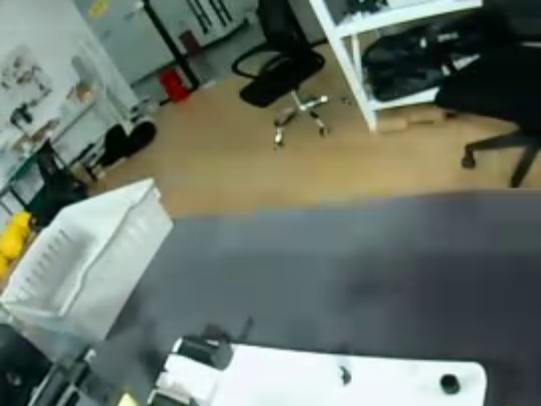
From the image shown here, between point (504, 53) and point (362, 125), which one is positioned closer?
point (504, 53)

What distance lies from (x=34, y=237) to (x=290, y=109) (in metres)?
2.060

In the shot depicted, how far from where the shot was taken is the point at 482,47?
152.2cm

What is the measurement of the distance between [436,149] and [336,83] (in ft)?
4.324

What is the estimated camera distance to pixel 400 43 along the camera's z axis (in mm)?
1869

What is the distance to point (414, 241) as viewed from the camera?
1.181ft

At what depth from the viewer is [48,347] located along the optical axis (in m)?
0.592

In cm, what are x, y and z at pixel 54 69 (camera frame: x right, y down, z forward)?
(-262.9, -165.8, 443.4)

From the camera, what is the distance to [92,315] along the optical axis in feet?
1.653

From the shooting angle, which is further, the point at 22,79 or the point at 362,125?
the point at 22,79

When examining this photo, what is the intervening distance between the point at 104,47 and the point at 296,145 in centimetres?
379.5

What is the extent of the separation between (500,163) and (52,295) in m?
1.528

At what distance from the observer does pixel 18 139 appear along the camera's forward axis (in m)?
4.110

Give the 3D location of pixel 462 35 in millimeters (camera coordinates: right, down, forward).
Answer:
(766, -749, 1576)

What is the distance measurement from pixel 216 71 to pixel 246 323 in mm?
4551

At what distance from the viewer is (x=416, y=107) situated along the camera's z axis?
6.583 feet

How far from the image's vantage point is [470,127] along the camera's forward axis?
173.6cm

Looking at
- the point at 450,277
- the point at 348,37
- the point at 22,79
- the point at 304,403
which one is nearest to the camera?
the point at 304,403

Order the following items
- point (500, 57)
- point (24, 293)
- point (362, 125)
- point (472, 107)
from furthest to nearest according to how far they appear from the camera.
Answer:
point (362, 125), point (500, 57), point (472, 107), point (24, 293)

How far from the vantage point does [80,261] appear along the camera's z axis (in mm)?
772

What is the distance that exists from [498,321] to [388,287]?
101mm

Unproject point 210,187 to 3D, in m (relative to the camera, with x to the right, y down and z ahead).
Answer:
(-0.367, -0.102, 2.573)

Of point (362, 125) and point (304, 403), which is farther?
point (362, 125)
